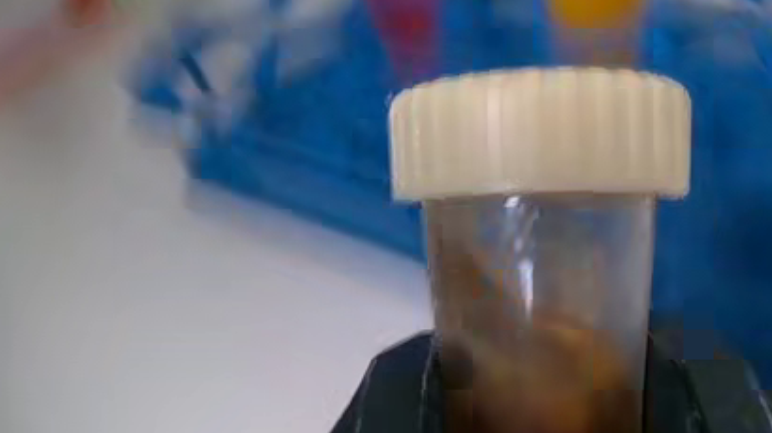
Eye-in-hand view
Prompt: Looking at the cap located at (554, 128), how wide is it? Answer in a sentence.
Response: For the cap located at (554, 128), the width is 1.2cm.

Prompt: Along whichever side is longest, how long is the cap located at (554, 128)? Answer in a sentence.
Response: The span of the cap located at (554, 128) along its longest direction is 3.2cm.

